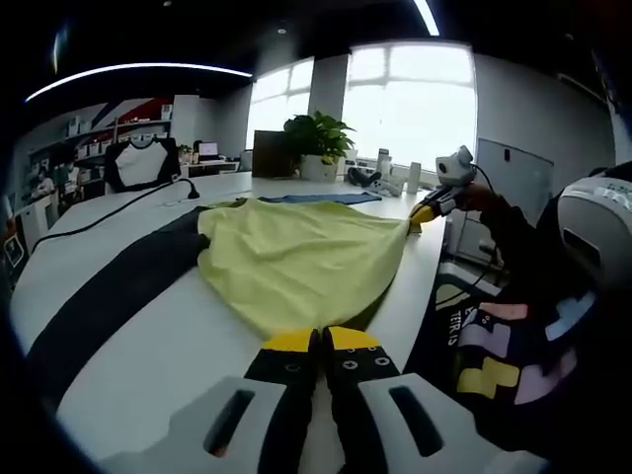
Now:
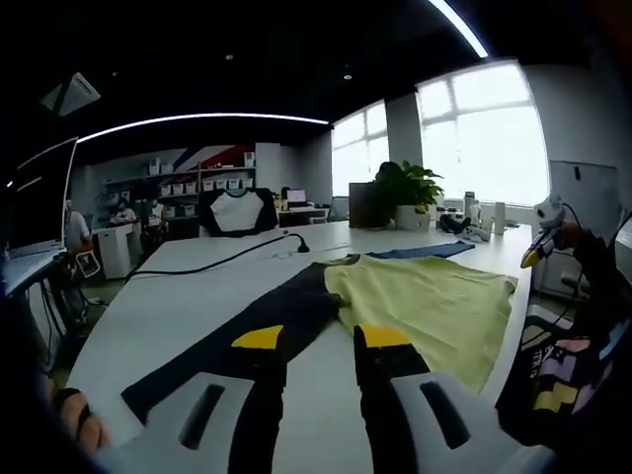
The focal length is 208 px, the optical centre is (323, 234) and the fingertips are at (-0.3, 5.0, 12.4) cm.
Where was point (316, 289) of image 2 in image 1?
[188, 231]
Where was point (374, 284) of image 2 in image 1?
[252, 226]
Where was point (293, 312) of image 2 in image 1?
[156, 256]
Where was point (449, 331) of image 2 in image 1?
[327, 276]
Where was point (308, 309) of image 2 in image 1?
[171, 252]
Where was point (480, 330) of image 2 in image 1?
[364, 276]
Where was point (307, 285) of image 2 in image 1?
[181, 228]
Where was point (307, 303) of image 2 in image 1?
[174, 246]
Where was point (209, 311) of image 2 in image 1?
[90, 265]
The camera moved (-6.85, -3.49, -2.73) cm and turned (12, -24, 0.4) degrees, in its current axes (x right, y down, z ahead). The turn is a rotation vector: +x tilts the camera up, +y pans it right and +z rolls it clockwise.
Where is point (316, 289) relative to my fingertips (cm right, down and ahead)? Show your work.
Same point in image 1: (188, 231)
Lens distortion: too large to triangulate
Depth: about 34.8 cm
Right of the camera: about -1.2 cm
Down from the camera: about 9.5 cm
Offset = (right, down, depth) - fingertips = (-1.2, 9.5, 34.8) - (-0.3, 5.0, 12.4) = (-0.9, 4.5, 22.4) cm
Would the fingertips close on that exact spot? no
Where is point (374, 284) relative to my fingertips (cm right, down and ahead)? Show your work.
Same point in image 1: (252, 226)
Lens distortion: too large to triangulate
Depth: about 36.4 cm
Right of the camera: about 9.4 cm
Down from the camera: about 9.2 cm
Offset = (right, down, depth) - fingertips = (9.4, 9.2, 36.4) - (-0.3, 5.0, 12.4) = (9.7, 4.2, 24.0) cm
Would the fingertips close on that exact spot? no
